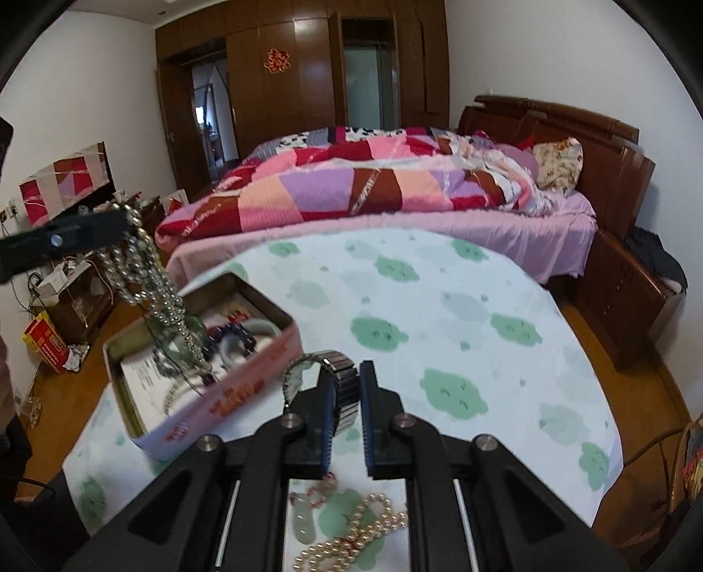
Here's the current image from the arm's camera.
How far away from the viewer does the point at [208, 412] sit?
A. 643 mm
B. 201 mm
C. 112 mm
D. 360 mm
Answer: B
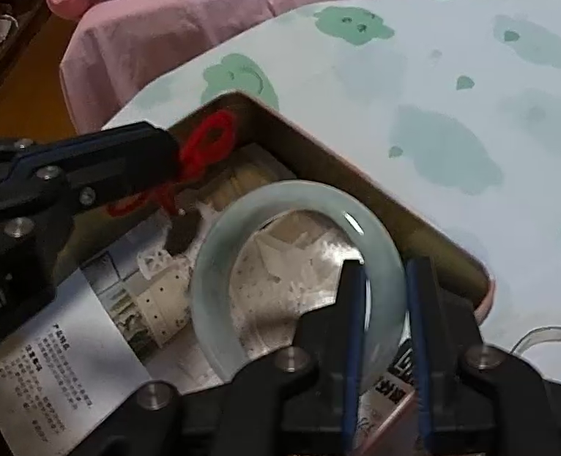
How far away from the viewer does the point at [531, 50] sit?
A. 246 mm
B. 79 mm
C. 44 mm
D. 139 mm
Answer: A
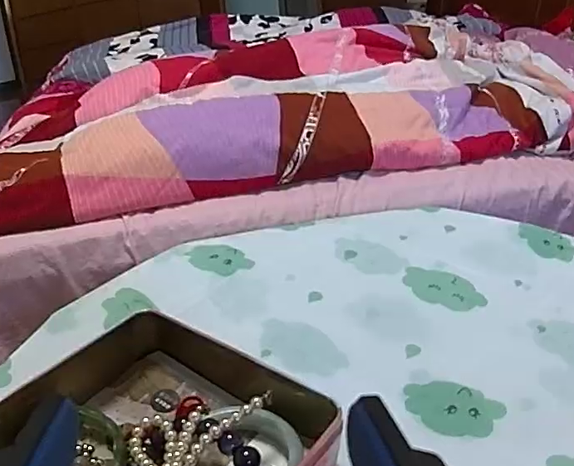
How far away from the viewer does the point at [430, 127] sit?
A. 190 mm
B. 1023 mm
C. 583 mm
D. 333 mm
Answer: B
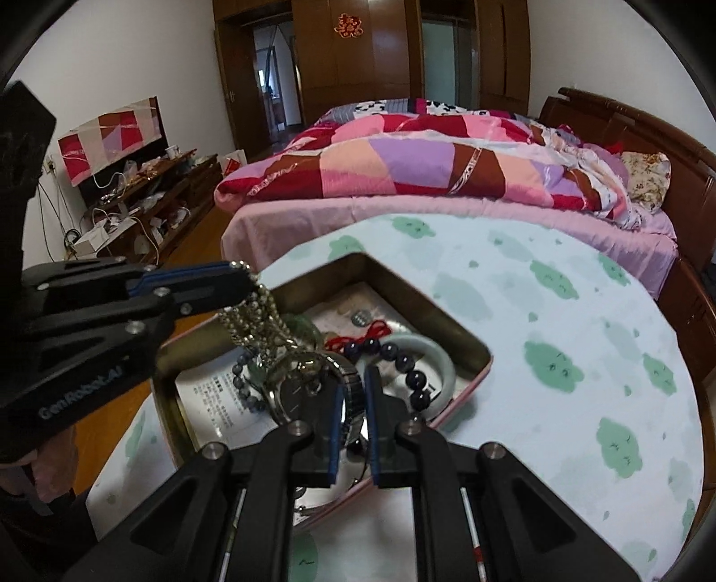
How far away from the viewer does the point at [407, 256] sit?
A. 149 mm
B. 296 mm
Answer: B
